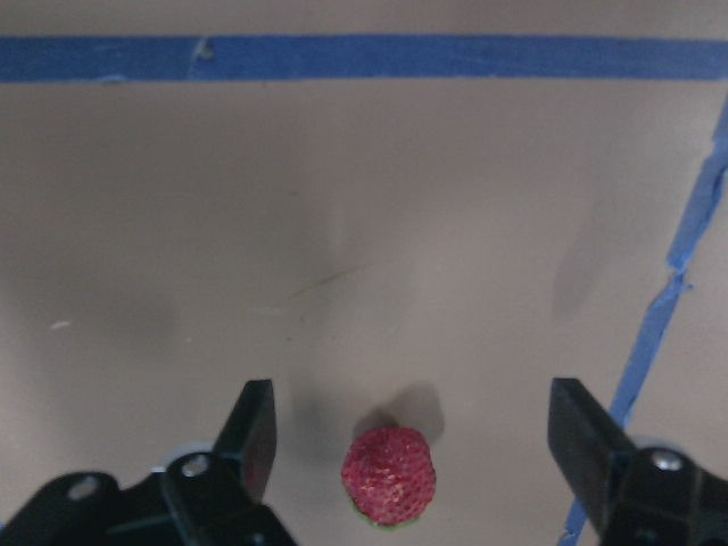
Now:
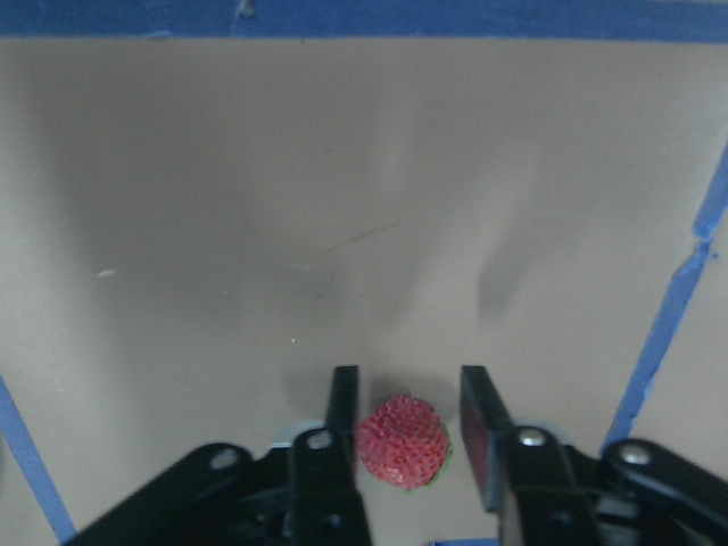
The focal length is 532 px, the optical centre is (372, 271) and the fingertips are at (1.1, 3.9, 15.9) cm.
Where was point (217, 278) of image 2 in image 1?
[180, 324]
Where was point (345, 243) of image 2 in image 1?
[314, 286]
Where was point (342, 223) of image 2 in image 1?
[311, 266]
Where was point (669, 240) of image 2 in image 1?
[643, 273]
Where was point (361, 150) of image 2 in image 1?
[328, 193]
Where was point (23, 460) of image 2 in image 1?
out of view
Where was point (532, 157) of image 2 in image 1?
[506, 196]
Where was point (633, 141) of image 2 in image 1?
[605, 178]
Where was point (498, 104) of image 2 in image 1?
[469, 143]
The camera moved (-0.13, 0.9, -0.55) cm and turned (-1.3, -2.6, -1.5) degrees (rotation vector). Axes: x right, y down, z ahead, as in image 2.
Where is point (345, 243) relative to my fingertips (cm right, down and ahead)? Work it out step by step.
Match in image 1: (314, 286)
Lens distortion: small
Corrected for the turn = (314, 286) rotated by (1.3, 2.6, 1.5) degrees = (338, 273)
Parallax in y = 273 - 243 = 30 px
Pixels from centre = 273 - 271 = 2 px
Depth = (focal length * move down - pixels from centre * move ahead) / parallax = (532 * 0.9 - 2 * (-0.55)) / 30 = (478.8 - (-1.1)) / 30 = 479.9 / 30 = 16.0 cm
Right of the camera = (x - centre x) * depth / focal length = (345 - 372) * 16.0 / 532 = -0.8 cm
Down from the camera = (y - centre y) * depth / focal length = (243 - 271) * 16.0 / 532 = -0.8 cm
Offset = (right, down, depth) - fingertips = (-0.8, -0.8, 16.0) - (1.1, 3.9, 15.9) = (-1.9, -4.7, 0.1) cm
Between the fingers? no
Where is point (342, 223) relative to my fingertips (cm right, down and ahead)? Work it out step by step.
Match in image 1: (311, 266)
Lens distortion: small
Corrected for the turn = (311, 266) rotated by (1.3, 2.6, 1.5) degrees = (336, 253)
Parallax in y = 253 - 223 = 30 px
Pixels from centre = 253 - 271 = -18 px
Depth = (focal length * move down - pixels from centre * move ahead) / parallax = (532 * 0.9 - (-18) * (-0.55)) / 30 = (478.8 - 9.9) / 30 = 468.9 / 30 = 15.6 cm
Right of the camera = (x - centre x) * depth / focal length = (342 - 372) * 15.6 / 532 = -0.9 cm
Down from the camera = (y - centre y) * depth / focal length = (223 - 271) * 15.6 / 532 = -1.4 cm
Offset = (right, down, depth) - fingertips = (-0.9, -1.4, 15.6) - (1.1, 3.9, 15.9) = (-2.0, -5.3, -0.3) cm
Between the fingers? no
